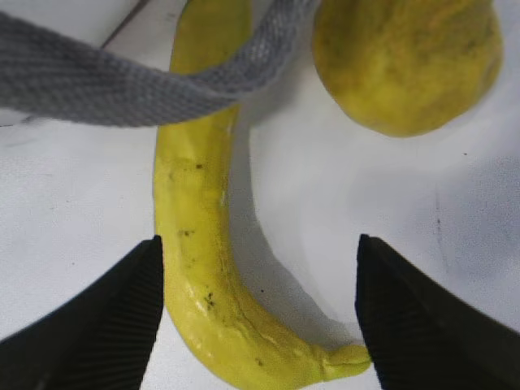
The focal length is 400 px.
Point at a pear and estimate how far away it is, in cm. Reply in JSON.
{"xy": [406, 66], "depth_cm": 14.5}
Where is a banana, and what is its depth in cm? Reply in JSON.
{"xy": [199, 236], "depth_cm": 18.2}
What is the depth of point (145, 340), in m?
0.103
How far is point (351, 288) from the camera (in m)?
0.219
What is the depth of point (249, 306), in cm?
19.5
